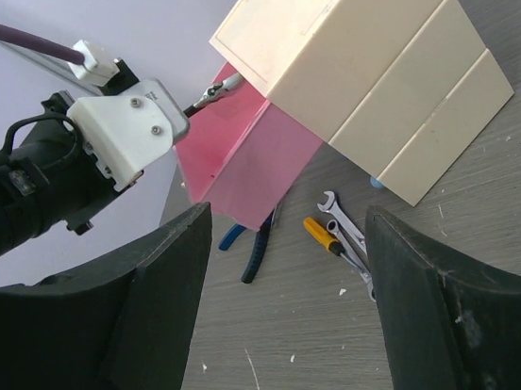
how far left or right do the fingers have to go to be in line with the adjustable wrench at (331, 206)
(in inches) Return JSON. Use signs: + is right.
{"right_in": 2.3}

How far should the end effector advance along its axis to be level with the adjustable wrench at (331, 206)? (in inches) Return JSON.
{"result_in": 8.4}

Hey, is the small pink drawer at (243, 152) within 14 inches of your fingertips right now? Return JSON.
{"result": true}

